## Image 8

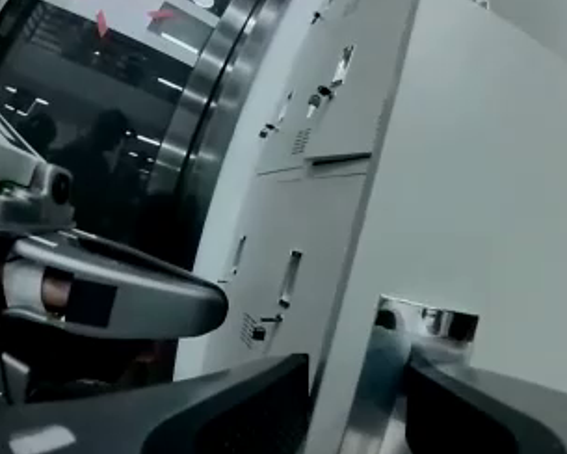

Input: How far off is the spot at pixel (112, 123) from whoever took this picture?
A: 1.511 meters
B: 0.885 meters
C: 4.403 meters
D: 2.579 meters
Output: B
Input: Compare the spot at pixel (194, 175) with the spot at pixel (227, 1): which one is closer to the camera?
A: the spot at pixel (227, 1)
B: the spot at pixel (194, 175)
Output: B
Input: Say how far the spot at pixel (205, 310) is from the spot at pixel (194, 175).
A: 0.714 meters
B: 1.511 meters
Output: A
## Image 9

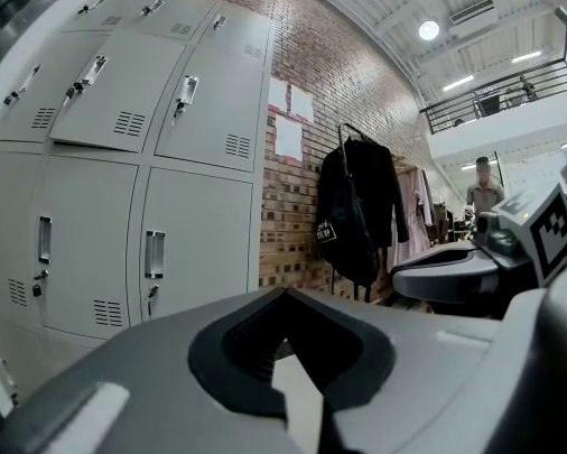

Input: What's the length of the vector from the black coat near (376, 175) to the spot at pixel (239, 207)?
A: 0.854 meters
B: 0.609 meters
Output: A
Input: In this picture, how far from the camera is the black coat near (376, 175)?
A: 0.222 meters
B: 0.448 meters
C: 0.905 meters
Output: C
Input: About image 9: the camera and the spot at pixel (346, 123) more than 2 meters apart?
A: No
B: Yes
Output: A
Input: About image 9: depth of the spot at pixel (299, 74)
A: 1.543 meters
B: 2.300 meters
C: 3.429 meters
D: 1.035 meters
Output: D
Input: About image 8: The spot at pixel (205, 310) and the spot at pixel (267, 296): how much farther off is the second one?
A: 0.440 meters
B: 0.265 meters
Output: A
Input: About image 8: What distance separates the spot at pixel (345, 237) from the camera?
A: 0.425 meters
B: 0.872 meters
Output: A
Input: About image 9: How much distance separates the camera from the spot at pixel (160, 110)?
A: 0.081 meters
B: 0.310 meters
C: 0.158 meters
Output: B
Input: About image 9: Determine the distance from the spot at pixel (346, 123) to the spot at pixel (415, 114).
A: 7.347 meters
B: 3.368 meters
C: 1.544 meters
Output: B
